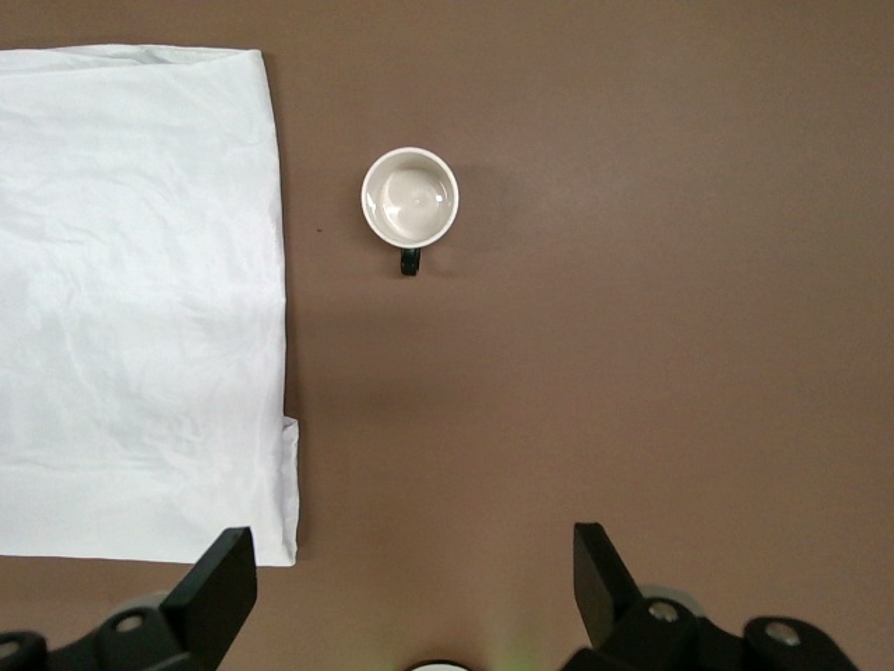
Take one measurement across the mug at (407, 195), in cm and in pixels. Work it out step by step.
Physical size: about 10.7 cm
Opposite edges: (382, 157), (437, 238)
Size in pixels = sqrt((437 - 382)^2 + (238 - 157)^2) = 98 px
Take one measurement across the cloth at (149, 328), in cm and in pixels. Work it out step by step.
Physical size: about 59.8 cm
Opposite edges: (149, 46), (149, 559)
Size in pixels = 559 - 46 = 513 px
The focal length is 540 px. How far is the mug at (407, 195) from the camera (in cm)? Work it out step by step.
Distance from the camera = focal length * physical size / size in pixels = 540 * 10.7 / 98 = 59.0 cm
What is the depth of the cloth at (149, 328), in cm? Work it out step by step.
Distance from the camera = focal length * physical size / size in pixels = 540 * 59.8 / 513 = 62.9 cm
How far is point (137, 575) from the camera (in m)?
0.692
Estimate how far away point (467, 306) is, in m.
0.625
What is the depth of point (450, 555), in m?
0.682
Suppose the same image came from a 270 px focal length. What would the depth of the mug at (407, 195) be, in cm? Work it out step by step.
Distance from the camera = focal length * physical size / size in pixels = 270 * 10.7 / 98 = 29.5 cm
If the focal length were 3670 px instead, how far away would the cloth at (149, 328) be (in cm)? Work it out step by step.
Distance from the camera = focal length * physical size / size in pixels = 3670 * 59.8 / 513 = 427.8 cm
